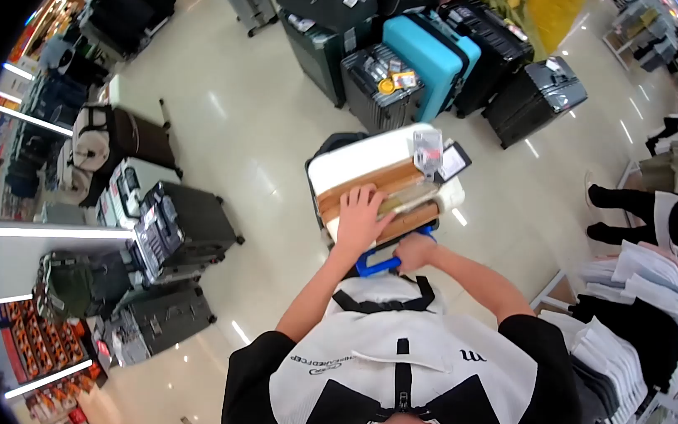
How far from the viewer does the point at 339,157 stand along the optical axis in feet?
1.998

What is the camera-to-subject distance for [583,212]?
140.2 cm

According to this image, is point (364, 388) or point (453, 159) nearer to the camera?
point (364, 388)

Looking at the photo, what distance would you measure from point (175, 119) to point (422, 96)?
4.902m

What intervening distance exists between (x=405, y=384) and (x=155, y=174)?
192.1 centimetres

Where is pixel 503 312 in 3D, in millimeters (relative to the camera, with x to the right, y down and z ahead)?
(267, 160, 328)

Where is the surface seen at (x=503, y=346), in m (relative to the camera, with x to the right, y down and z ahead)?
(0.206, 0.166, 0.238)

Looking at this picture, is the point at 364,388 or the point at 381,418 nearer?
the point at 381,418

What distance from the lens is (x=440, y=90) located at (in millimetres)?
1090

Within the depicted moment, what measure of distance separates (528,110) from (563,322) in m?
1.137

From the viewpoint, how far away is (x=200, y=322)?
1589 mm

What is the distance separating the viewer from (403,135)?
0.602 m

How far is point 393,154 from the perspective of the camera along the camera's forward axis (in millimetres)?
586

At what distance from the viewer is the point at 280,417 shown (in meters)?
0.183

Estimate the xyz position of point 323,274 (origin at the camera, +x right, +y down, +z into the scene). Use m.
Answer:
(-0.031, 0.118, 0.479)

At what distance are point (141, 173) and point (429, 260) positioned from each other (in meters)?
1.763

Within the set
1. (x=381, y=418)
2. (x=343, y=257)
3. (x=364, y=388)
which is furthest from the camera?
(x=343, y=257)

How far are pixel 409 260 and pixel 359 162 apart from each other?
0.262m

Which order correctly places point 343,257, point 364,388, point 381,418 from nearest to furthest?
point 381,418 → point 364,388 → point 343,257

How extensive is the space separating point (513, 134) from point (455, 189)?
127.1cm

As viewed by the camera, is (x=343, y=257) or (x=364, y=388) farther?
(x=343, y=257)

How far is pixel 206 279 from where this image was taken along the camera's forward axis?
5.889 feet

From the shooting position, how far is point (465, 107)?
1540 mm
